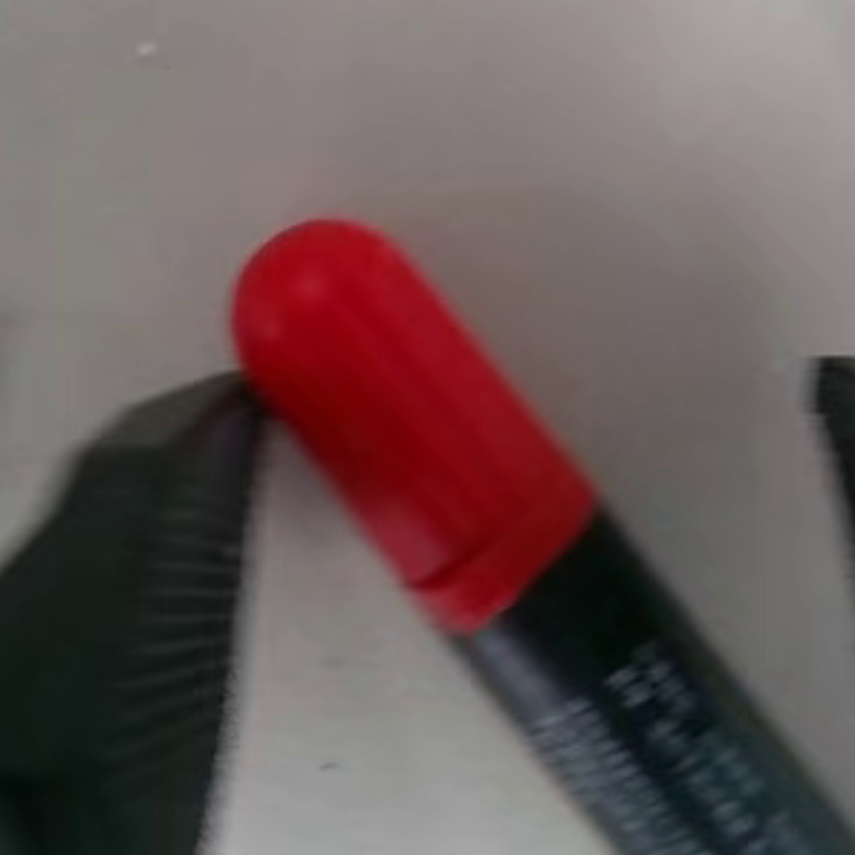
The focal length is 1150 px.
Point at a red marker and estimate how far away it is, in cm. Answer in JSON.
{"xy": [530, 558], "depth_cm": 9.7}
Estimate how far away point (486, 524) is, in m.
0.096
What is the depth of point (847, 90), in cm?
11.6
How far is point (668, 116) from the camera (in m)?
0.113
